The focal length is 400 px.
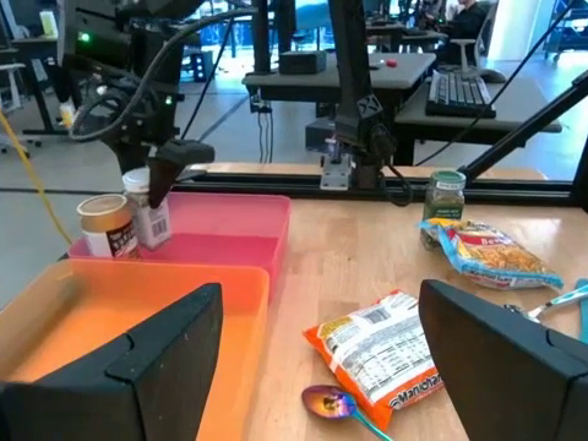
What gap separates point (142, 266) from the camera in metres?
0.439

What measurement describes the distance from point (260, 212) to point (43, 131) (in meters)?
4.246

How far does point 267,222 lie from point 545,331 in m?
0.540

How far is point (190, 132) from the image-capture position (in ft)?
12.880

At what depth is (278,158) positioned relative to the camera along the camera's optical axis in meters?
3.172

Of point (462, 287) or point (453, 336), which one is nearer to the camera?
point (453, 336)

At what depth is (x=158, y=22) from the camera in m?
0.433

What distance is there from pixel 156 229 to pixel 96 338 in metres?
0.167

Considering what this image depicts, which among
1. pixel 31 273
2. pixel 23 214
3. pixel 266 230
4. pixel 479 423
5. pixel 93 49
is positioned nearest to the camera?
pixel 479 423

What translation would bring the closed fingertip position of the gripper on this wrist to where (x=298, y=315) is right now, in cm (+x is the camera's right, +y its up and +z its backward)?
(-0.2, -9.0, -34.9)

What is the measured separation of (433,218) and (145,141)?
15.13 inches

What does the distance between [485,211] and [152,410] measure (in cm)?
70.4

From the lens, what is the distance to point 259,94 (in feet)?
3.670

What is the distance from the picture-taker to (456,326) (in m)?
0.087

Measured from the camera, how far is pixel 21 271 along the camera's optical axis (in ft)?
6.588

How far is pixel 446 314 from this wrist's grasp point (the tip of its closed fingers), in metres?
0.034

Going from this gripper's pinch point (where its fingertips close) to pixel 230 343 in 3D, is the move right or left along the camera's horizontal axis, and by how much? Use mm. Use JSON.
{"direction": "left", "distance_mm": 74}

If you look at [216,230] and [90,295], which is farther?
[216,230]

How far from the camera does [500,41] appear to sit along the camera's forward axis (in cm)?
484.4

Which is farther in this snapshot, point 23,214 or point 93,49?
point 23,214

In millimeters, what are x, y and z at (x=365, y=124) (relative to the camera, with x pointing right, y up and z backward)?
(117, 158, -658)

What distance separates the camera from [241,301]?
1.473 feet

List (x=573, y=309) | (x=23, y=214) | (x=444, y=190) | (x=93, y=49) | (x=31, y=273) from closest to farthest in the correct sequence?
(x=93, y=49) → (x=573, y=309) → (x=444, y=190) → (x=31, y=273) → (x=23, y=214)

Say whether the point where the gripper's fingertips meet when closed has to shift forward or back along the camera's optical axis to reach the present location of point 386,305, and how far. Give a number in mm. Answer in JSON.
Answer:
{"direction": "forward", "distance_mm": 311}

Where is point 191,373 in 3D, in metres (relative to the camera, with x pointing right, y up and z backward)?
(-0.021, -0.031, -0.080)

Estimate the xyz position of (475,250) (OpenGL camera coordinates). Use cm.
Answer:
(21.9, -3.6, -48.4)

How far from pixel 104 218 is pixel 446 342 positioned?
1.451ft
